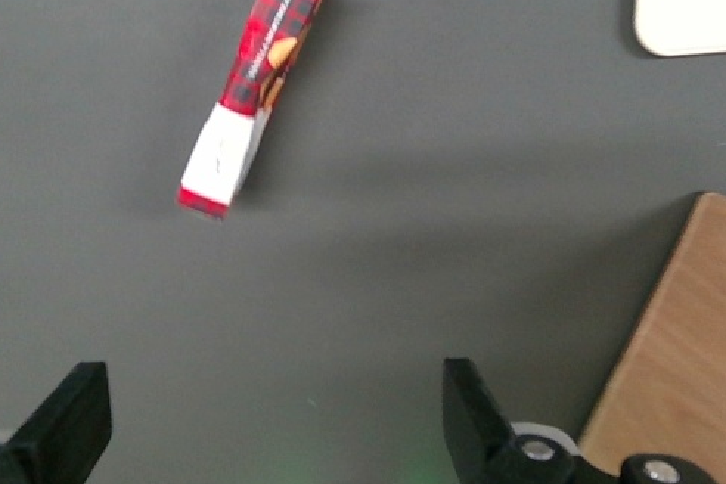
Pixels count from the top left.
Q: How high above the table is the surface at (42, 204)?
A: Its height is 0.0 cm.
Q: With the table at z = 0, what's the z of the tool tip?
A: I'd estimate 38.6 cm.
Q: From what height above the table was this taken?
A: The camera is at 52.9 cm.
